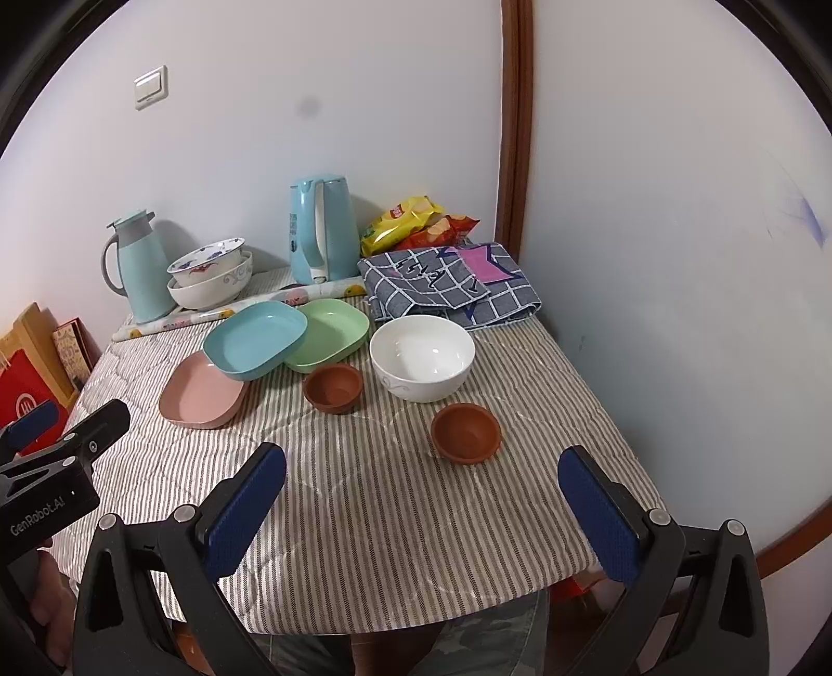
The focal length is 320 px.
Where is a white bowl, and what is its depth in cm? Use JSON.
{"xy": [420, 355], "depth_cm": 41.1}
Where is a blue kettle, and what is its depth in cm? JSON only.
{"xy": [325, 245], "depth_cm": 52.8}
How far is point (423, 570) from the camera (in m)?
0.23
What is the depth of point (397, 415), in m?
0.37
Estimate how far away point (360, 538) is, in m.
0.26
